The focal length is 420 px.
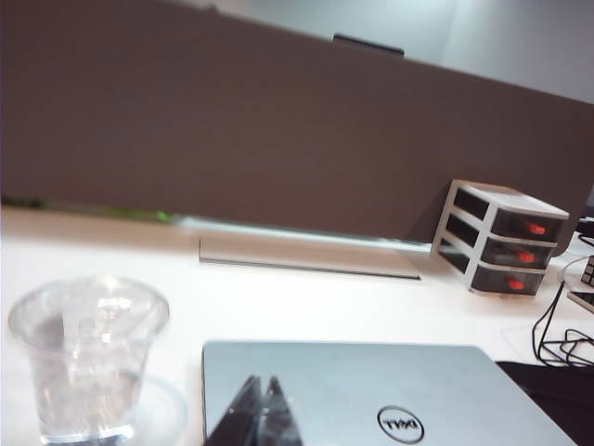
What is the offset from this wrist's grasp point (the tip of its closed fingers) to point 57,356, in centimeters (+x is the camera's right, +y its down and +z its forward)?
(-13.3, 3.8, 14.8)

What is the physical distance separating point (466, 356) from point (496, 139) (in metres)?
0.458

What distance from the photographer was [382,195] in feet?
2.546

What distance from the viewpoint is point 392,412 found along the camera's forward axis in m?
0.368

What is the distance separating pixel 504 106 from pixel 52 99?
736 millimetres

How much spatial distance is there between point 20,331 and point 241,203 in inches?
19.59

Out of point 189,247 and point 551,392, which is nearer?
point 551,392

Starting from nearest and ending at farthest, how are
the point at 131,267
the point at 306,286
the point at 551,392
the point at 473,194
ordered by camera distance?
1. the point at 551,392
2. the point at 131,267
3. the point at 306,286
4. the point at 473,194

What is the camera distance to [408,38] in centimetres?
307.8

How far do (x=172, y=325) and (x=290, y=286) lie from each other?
189mm

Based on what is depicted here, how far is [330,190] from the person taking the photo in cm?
75.4

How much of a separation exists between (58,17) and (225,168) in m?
0.307

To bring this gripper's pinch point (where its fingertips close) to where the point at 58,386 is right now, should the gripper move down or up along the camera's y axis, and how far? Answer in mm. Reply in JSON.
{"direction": "down", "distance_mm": 60}

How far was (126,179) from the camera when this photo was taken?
2.232 feet

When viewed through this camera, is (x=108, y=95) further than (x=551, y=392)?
Yes

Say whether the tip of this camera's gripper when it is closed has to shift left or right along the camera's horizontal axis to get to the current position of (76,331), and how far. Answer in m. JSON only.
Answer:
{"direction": "left", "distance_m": 0.135}

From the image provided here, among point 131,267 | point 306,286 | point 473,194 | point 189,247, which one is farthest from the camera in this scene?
point 473,194

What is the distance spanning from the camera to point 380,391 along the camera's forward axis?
0.391 metres

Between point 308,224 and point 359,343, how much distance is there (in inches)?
13.47

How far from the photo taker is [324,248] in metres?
0.771

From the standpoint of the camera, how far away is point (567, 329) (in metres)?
0.647

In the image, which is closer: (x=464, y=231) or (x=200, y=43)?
(x=200, y=43)

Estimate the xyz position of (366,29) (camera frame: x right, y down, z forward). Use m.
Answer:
(0.436, -1.387, 3.013)

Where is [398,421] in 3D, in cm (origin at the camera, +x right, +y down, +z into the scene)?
(7.9, 16.7, 35.9)

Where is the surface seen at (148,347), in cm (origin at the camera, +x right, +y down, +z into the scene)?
(-10.3, 8.1, 28.0)

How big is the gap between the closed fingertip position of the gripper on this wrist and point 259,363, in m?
0.314

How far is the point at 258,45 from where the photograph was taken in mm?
641
